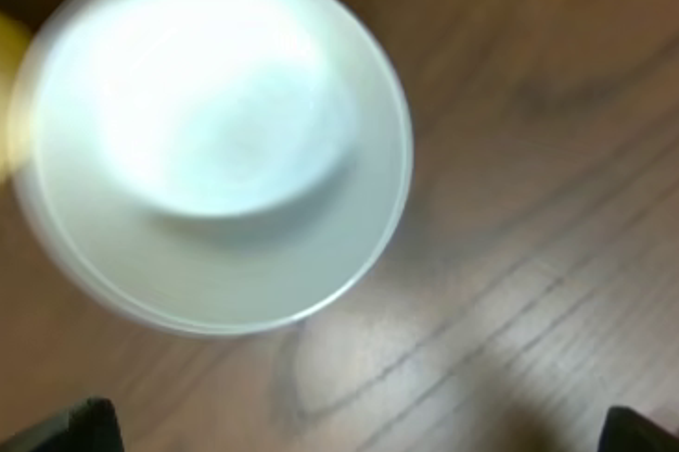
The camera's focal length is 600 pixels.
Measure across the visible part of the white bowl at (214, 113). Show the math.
Real size ≈ 12.7 cm
Edge pixels: (28, 143), (410, 143)
Size in pixels = 410 − 28 = 382 px
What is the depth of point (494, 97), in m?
0.230
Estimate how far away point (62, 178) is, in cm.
19.8
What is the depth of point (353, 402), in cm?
26.5
